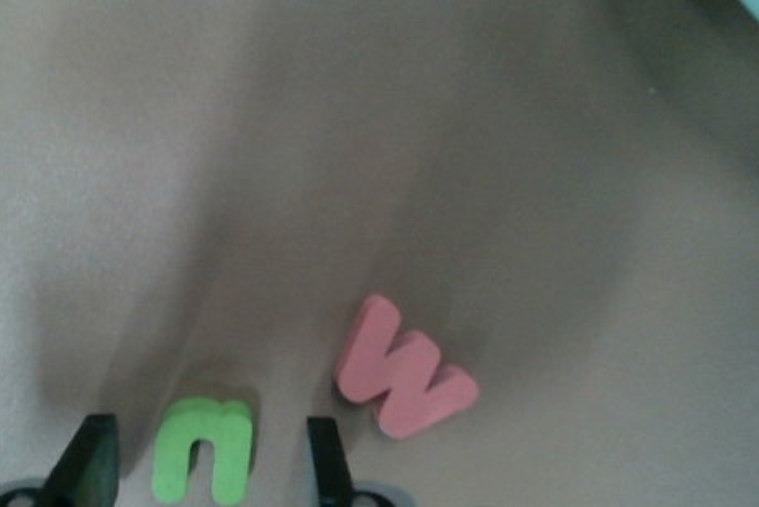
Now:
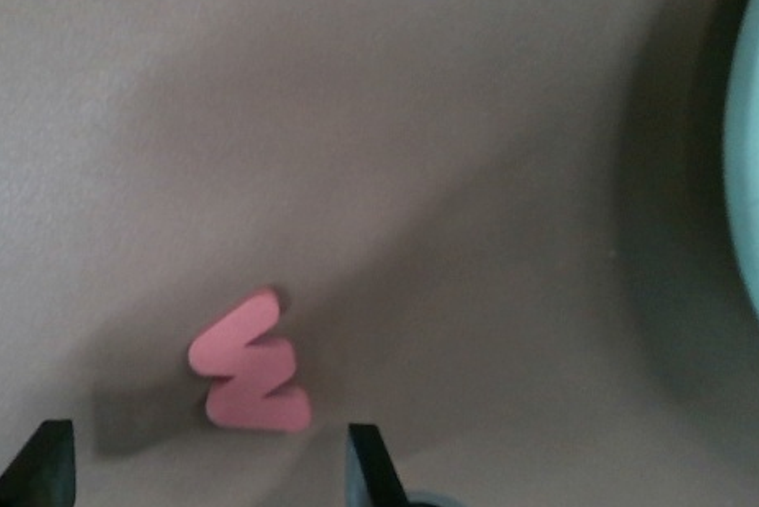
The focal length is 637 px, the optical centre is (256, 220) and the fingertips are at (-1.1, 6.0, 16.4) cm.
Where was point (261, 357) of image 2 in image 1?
[404, 358]
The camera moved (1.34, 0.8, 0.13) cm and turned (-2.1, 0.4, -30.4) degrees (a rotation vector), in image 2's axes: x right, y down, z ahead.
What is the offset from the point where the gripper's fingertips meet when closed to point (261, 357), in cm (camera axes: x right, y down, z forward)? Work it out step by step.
Same point in image 1: (404, 358)
Lens distortion: small
With the camera's turn undone = (404, 358) rotated by (2.1, -0.4, 30.4) degrees = (315, 389)
Shift in x = 315 - 261 = 54 px
Pixels from centre = 315 - 256 = 59 px
Depth = (focal length · move right - pixels from centre · move ahead) / shift = (637 · 1.34 - 59 · 0.13) / 54 = (853.58 - 7.67) / 54 = 845.91 / 54 = 15.7 cm
Right of the camera = (x - centre x) · depth / focal length = (261 - 256) · 15.7 / 637 = 0.1 cm
Down from the camera = (y - centre y) · depth / focal length = (357 - 220) · 15.7 / 637 = 3.4 cm
Offset = (right, down, depth) - fingertips = (0.1, 3.4, 15.7) - (-1.1, 6.0, 16.4) = (1.2, -2.6, -0.7) cm
Between the fingers? no
